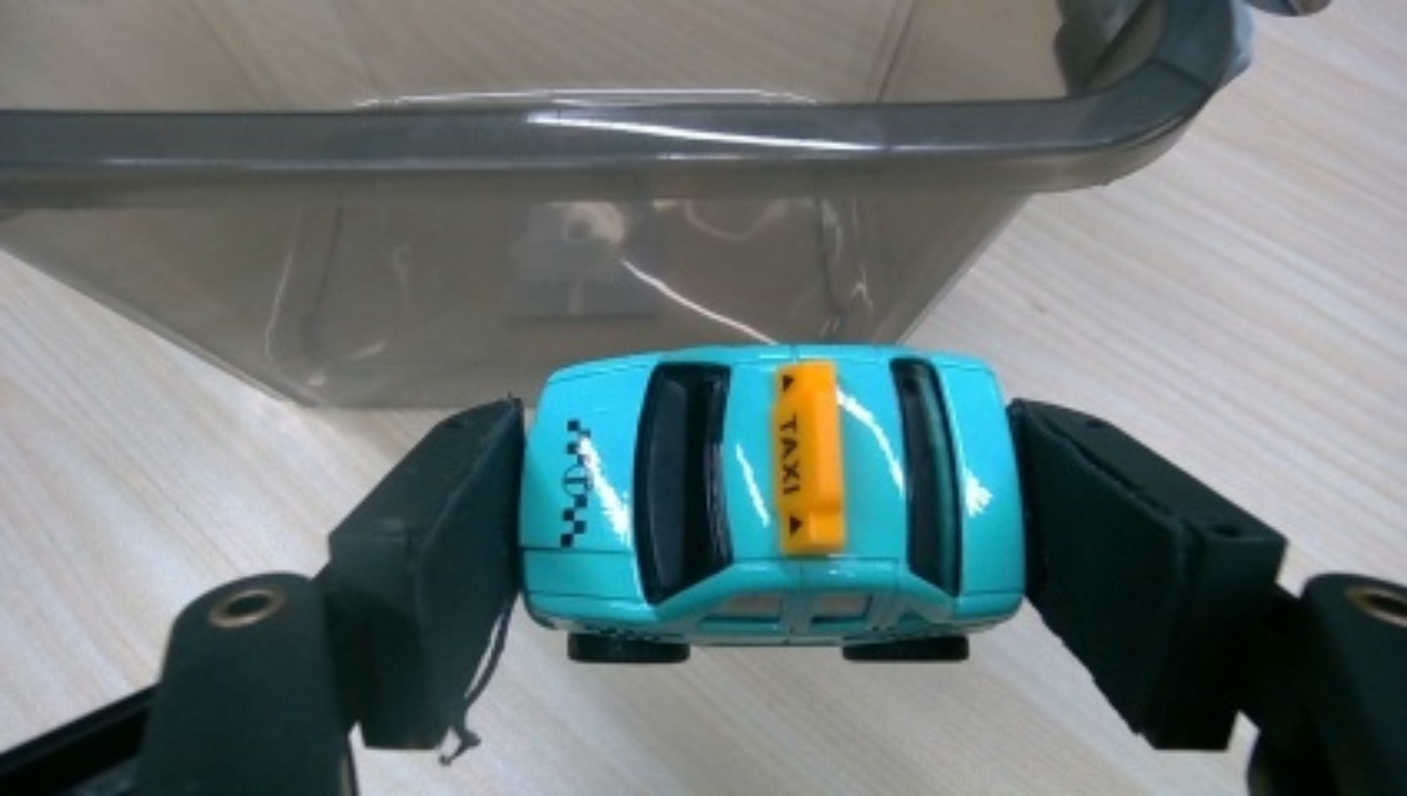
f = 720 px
Let me know the depth of the container.
A. 0.068 m
B. 0.102 m
B. 0.102 m
how wide would u say the teal toy taxi is
A. 0.035 m
B. 0.016 m
A. 0.035 m
What is the longest measurement of the teal toy taxi?
A. 0.122 m
B. 0.028 m
C. 0.058 m
C. 0.058 m
What distance is the teal toy taxi from the camera at?
A. 0.050 m
B. 0.193 m
C. 0.079 m
D. 0.123 m
C. 0.079 m
